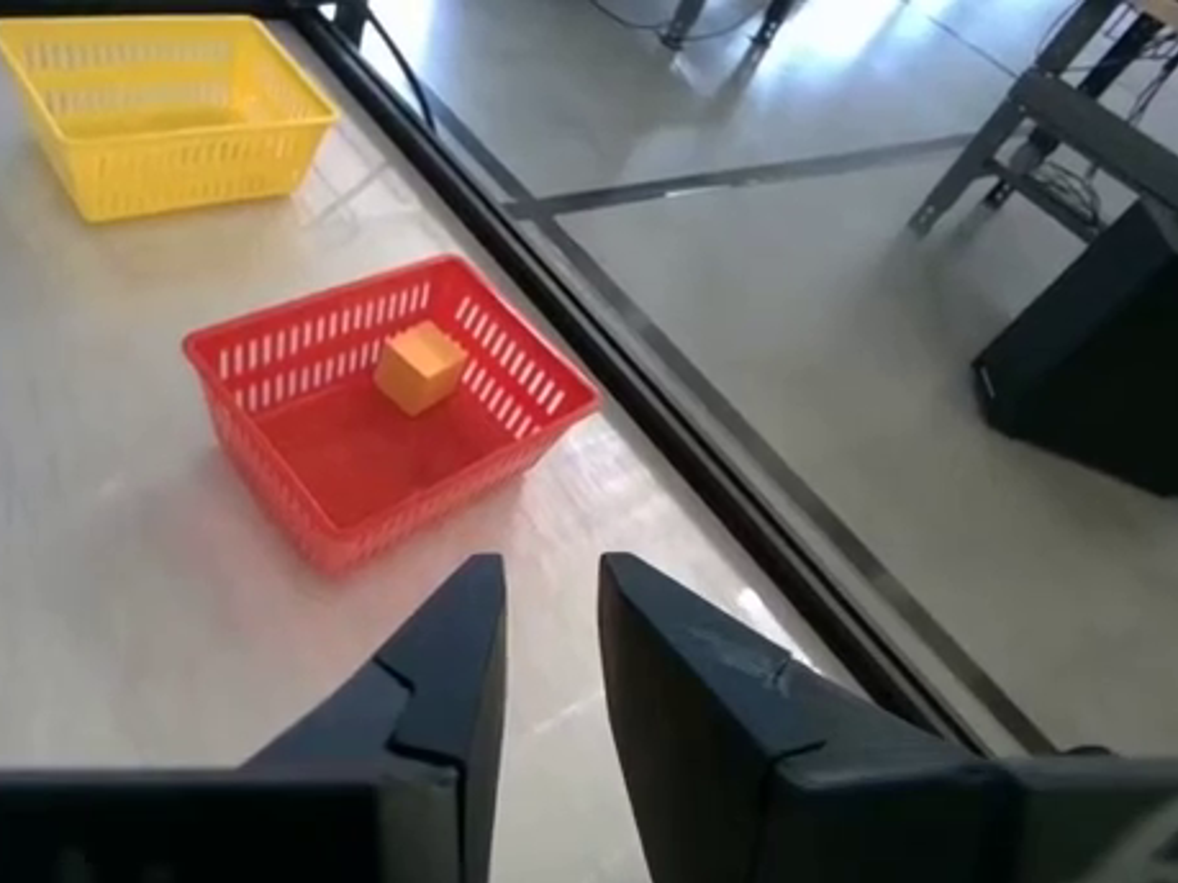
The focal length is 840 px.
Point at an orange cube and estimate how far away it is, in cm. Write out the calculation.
Location: (424, 358)
Endpoints: (390, 397), (448, 339)
Apparent size = sqrt((448 - 390)^2 + (397 - 339)^2) = 82 px
Physical size: about 4.0 cm
Depth = focal length * physical size / apparent size = 840 * 4.0 / 82 = 41.0 cm
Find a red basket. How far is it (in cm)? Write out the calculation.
Location: (360, 471)
Endpoints: (240, 468), (516, 313)
Apparent size = sqrt((516 - 240)^2 + (468 - 313)^2) = 317 px
Physical size: about 14.9 cm
Depth = focal length * physical size / apparent size = 840 * 14.9 / 317 = 39.5 cm
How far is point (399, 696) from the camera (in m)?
0.068
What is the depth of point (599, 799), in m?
0.323
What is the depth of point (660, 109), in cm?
280.4
